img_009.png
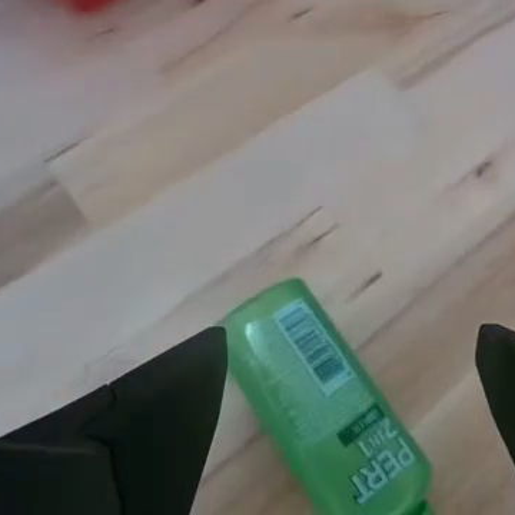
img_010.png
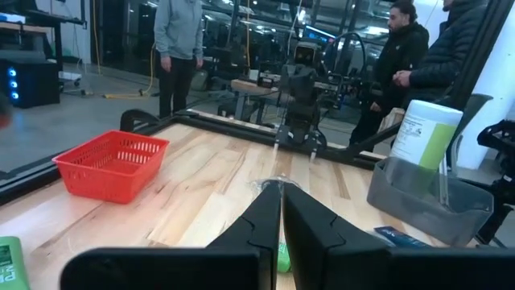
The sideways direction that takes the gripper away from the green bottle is right.
